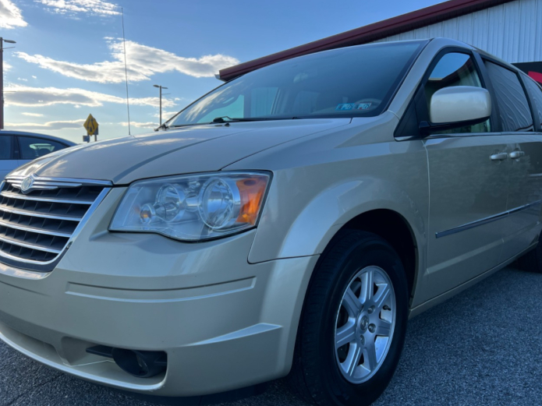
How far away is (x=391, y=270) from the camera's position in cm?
208

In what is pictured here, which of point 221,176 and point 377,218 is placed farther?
point 377,218

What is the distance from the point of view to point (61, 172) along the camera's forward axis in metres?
1.86

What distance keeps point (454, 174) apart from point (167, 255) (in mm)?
1643

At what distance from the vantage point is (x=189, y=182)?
162 centimetres

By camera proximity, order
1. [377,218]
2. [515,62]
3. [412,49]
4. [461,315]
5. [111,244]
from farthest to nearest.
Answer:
[515,62]
[461,315]
[412,49]
[377,218]
[111,244]

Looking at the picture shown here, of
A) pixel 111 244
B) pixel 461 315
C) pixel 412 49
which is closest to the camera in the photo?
pixel 111 244

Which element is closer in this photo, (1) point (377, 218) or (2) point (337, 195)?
(2) point (337, 195)

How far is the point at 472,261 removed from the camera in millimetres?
2728

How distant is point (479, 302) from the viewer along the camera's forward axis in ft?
11.3

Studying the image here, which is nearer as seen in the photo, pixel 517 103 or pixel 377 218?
pixel 377 218

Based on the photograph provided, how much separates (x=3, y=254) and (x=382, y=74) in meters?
1.95

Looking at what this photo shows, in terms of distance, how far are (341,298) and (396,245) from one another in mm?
630

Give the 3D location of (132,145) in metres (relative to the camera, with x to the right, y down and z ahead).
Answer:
(-0.59, -0.25, 2.04)

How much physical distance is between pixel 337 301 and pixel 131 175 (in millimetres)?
871

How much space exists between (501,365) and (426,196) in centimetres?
96

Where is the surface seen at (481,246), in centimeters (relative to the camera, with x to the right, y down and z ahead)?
(123, 25, 280)

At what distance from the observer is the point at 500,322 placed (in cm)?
305

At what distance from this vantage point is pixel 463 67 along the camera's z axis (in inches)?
117

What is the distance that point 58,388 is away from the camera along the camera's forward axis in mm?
2169

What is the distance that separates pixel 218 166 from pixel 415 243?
42.2 inches

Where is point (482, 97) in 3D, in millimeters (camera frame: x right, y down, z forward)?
(1041, -519, 2361)

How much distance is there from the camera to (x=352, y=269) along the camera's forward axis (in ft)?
6.01
